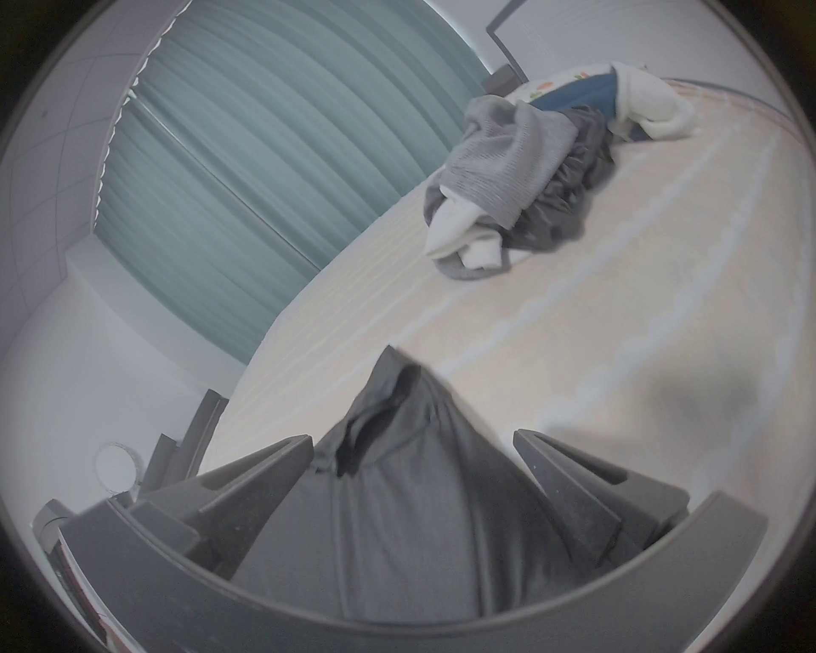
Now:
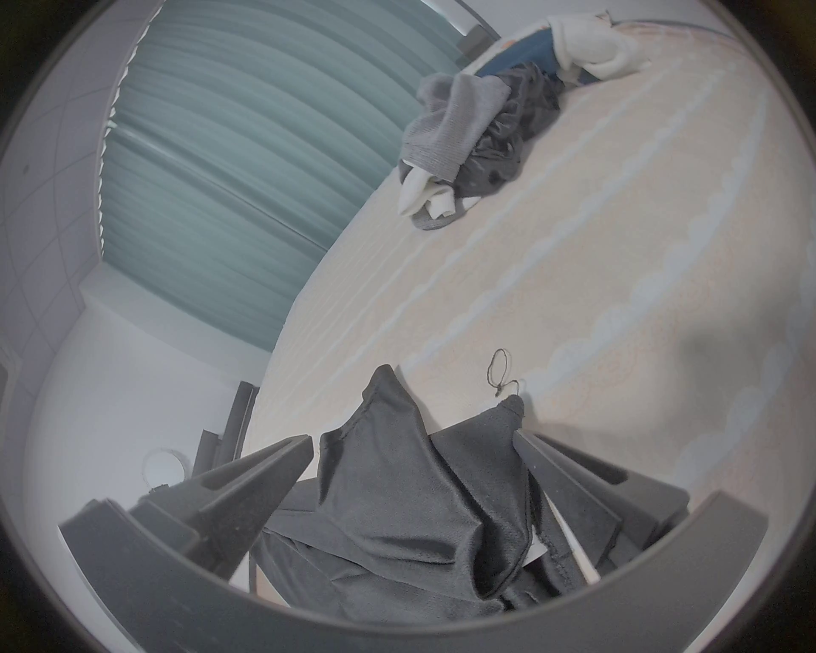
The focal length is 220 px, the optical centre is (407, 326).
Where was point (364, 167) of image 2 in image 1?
[373, 192]
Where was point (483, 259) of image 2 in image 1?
[547, 343]
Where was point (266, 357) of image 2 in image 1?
[240, 368]
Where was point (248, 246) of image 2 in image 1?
[240, 251]
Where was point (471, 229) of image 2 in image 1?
[524, 294]
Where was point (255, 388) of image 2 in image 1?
[223, 399]
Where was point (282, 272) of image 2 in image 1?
[271, 284]
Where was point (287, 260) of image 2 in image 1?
[278, 273]
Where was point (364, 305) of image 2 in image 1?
[361, 357]
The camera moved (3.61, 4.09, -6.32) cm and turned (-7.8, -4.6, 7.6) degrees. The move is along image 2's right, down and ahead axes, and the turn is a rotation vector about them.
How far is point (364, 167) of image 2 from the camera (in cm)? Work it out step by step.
Same point in image 1: (373, 192)
Lens distortion: too large to triangulate
Depth ≈ 121.2 cm
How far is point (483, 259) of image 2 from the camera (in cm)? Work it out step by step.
Same point in image 1: (547, 343)
Lens distortion: too large to triangulate
Depth ≈ 18.9 cm
